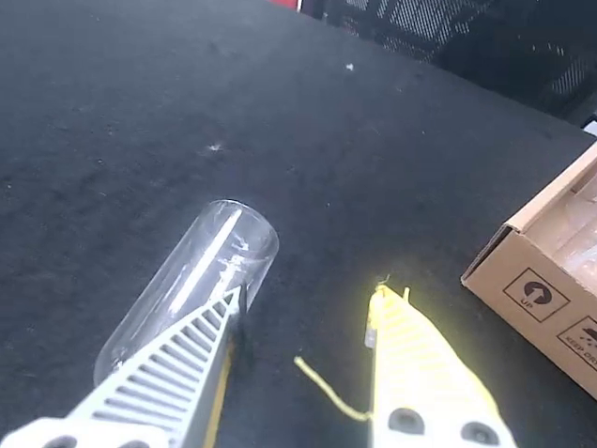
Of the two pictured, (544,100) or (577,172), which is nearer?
(577,172)

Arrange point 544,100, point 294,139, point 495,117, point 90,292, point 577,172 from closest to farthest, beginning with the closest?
1. point 90,292
2. point 577,172
3. point 294,139
4. point 495,117
5. point 544,100

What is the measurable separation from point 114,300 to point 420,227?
0.569 ft

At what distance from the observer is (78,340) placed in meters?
0.182

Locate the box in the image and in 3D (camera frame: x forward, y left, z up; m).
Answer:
(543, 270), at (0.199, -0.112, -0.021)

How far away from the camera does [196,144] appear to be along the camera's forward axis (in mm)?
265

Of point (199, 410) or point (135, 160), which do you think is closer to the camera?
point (199, 410)

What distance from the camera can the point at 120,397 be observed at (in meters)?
0.085

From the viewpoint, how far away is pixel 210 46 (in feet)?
1.087

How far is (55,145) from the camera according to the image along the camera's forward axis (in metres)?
0.243

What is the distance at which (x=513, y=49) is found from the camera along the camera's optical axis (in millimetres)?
538

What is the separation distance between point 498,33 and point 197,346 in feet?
1.891

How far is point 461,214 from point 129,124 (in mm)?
216

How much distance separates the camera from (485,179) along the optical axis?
0.975 feet

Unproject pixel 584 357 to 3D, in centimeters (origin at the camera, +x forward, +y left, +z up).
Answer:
(20.3, -13.4, -6.2)

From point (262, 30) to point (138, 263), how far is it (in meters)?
0.242

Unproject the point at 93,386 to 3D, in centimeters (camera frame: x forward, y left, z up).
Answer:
(17.3, 8.3, -6.6)

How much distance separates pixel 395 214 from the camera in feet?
0.859
